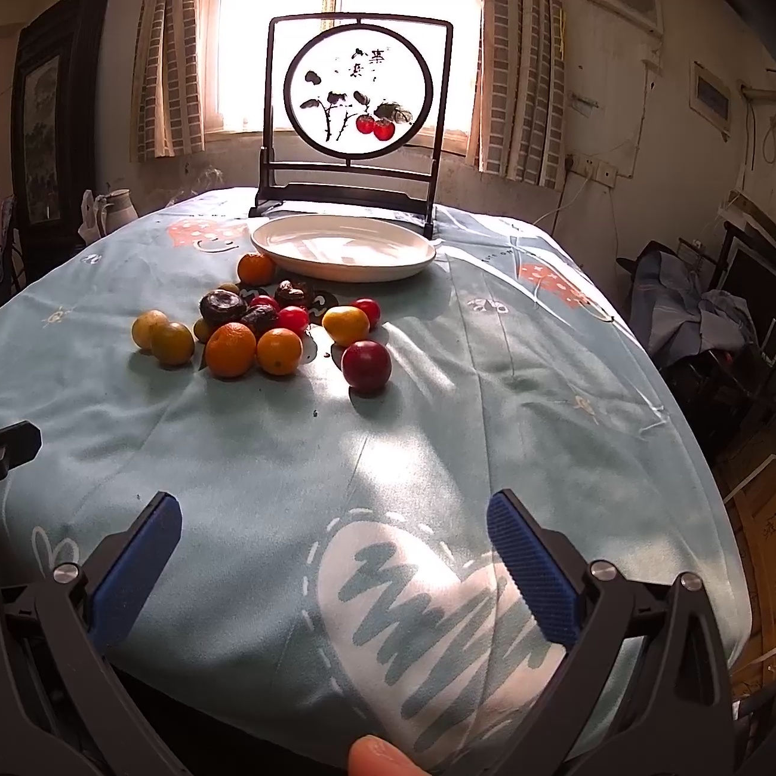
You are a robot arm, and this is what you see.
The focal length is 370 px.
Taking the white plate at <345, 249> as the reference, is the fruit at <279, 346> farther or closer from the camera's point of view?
Closer.
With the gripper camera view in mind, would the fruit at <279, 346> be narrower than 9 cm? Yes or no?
Yes.
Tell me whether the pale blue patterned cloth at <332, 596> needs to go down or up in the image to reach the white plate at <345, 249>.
Up.
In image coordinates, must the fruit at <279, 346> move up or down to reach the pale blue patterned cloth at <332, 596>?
Down.
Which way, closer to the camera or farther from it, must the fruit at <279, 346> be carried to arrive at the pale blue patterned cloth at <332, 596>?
Closer.
